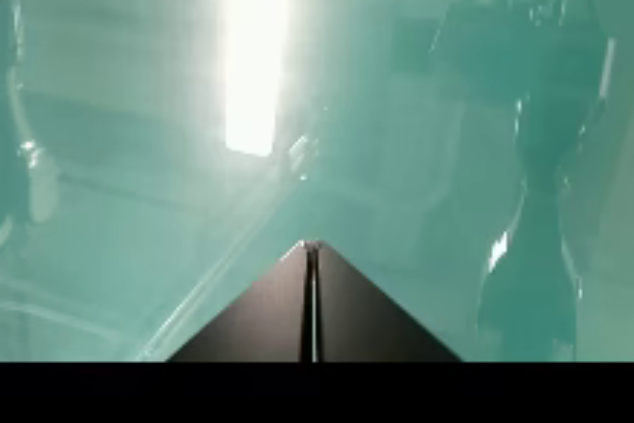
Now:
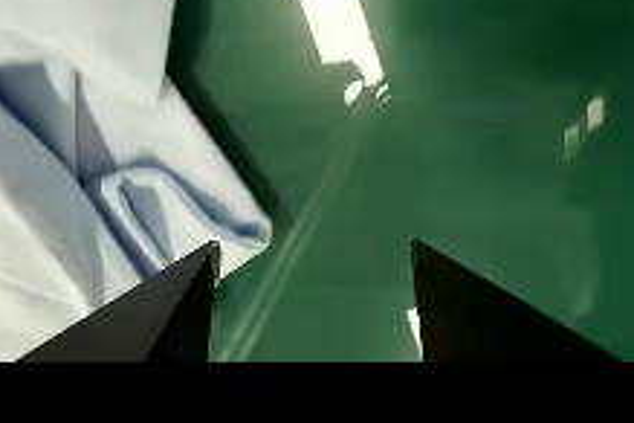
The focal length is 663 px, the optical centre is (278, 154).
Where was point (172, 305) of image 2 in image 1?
on the gripper
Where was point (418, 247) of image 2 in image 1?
on the gripper
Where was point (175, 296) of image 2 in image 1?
on the gripper
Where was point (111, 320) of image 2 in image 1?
on the gripper
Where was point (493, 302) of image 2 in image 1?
on the gripper
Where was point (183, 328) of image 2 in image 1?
on the gripper
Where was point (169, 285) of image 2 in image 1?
on the gripper
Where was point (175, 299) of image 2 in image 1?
on the gripper
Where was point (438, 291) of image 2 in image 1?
on the gripper
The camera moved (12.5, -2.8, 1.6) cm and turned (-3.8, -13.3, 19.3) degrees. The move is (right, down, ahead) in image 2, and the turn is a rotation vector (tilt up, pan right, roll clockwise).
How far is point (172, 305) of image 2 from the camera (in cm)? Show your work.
Same point in image 1: it moves with the camera, so can't triangulate
Depth ≈ 15.5 cm
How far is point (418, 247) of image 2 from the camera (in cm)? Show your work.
Same point in image 1: it moves with the camera, so can't triangulate
Depth ≈ 18.9 cm
